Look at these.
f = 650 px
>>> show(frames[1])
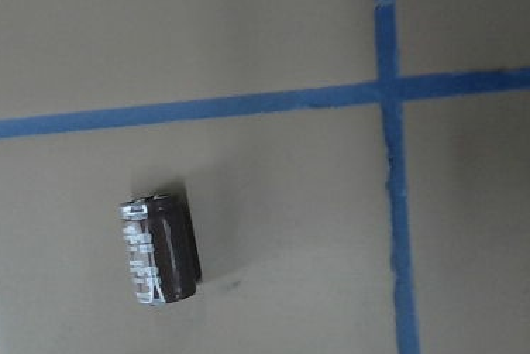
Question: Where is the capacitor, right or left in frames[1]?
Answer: left

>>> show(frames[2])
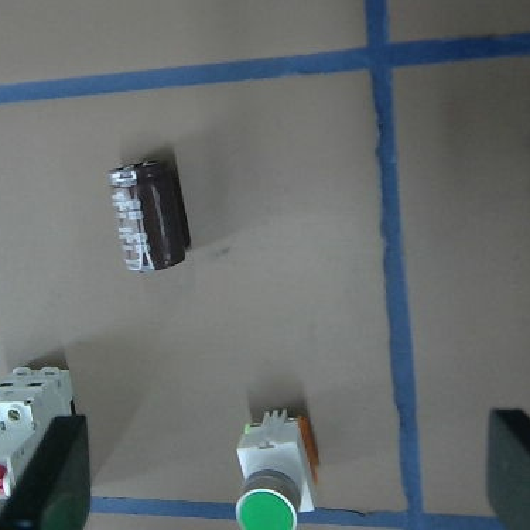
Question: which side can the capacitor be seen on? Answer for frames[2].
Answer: left

